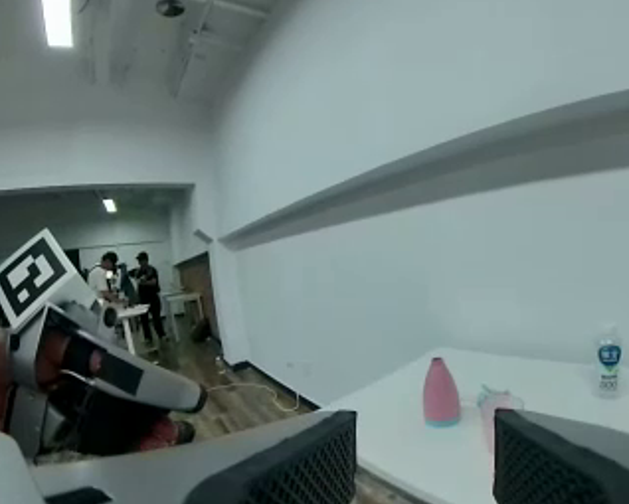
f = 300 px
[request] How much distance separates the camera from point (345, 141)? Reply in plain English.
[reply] Along the camera's viewing axis, point (345, 141) is 134 centimetres out.
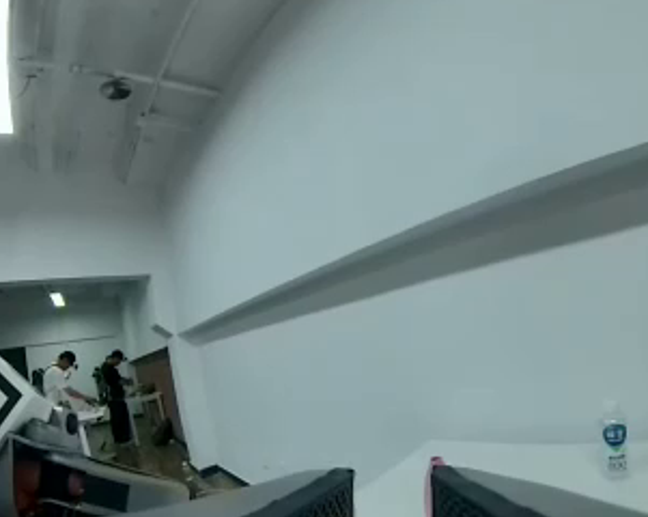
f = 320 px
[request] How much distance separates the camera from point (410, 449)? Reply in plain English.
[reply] Along the camera's viewing axis, point (410, 449) is 114 centimetres out.
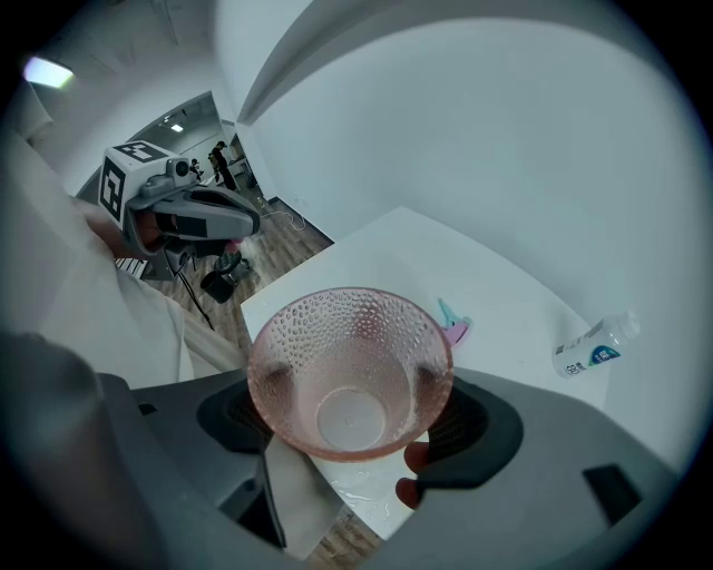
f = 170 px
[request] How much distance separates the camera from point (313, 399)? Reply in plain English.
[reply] Along the camera's viewing axis, point (313, 399) is 9 centimetres out.
